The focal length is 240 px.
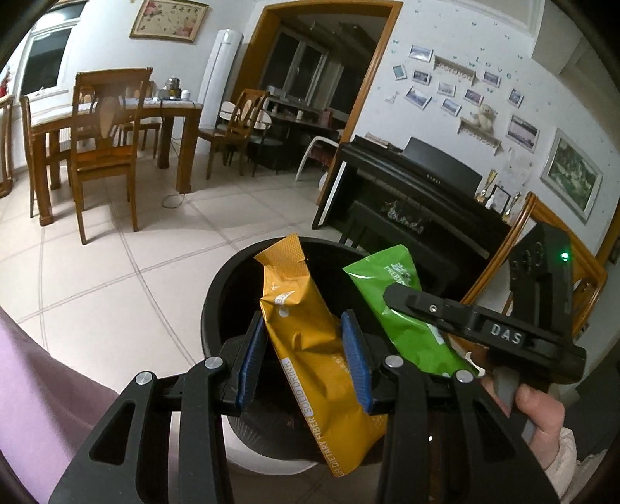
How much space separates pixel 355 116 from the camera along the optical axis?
214.6 centimetres

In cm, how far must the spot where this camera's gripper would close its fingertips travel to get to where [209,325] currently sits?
9.0

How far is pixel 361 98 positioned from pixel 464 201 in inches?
60.61

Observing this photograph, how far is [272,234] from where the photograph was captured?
191.0 centimetres

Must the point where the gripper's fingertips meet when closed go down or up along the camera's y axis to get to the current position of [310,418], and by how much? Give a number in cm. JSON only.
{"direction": "down", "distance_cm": 3.7}

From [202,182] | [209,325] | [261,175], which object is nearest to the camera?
[209,325]

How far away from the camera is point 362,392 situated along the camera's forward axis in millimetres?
70

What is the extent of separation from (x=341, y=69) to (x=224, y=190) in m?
4.326

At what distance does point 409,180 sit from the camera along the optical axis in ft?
4.955

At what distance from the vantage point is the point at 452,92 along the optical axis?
139.2 cm

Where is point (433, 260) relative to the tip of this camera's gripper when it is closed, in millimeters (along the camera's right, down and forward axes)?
(784, -38, 1212)

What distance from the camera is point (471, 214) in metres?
1.311

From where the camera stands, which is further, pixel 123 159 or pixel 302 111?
pixel 302 111

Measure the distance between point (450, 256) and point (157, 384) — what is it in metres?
1.688

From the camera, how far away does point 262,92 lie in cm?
232.7

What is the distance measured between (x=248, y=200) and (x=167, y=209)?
2.652ft

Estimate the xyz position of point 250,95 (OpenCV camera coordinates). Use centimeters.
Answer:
(-70.5, -205.5, 242.6)

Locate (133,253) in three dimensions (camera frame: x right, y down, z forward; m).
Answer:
(-1.080, -0.046, 1.219)

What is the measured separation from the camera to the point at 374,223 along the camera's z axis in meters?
1.567

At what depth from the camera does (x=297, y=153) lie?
11.004ft

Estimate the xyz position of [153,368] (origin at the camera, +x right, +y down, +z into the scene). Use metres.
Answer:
(-0.642, 0.451, 0.786)

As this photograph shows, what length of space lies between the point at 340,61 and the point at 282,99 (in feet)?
6.207

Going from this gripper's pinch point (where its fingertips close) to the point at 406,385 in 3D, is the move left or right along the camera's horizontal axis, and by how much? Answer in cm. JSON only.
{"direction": "right", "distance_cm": 3.1}

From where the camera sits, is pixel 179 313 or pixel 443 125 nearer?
pixel 179 313

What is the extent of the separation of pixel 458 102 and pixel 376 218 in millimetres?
1337

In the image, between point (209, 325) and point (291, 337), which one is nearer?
point (291, 337)

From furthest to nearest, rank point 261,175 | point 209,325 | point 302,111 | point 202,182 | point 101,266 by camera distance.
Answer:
point 302,111 → point 261,175 → point 202,182 → point 101,266 → point 209,325
